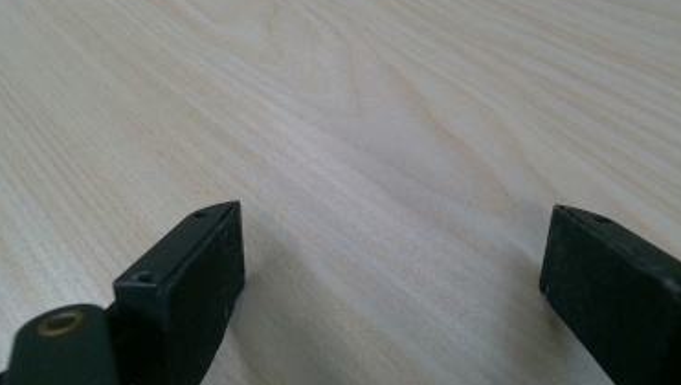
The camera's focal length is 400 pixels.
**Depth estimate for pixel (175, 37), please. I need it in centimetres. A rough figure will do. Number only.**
15

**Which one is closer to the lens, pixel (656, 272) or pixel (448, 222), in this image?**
pixel (656, 272)

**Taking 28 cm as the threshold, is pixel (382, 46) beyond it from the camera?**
nope

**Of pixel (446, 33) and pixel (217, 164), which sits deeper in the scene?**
pixel (446, 33)

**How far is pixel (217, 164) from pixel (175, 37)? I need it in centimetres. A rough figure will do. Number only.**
6

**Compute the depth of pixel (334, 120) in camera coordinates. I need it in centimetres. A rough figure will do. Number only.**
13

